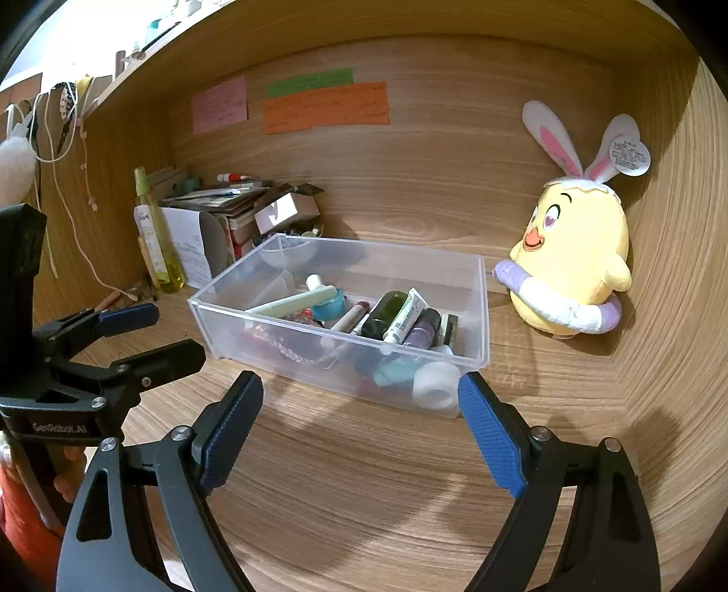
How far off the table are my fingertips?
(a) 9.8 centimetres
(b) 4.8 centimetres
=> (a) 9.8 centimetres
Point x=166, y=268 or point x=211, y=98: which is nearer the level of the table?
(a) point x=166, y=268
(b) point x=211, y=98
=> (a) point x=166, y=268
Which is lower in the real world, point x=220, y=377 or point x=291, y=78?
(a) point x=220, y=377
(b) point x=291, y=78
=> (a) point x=220, y=377
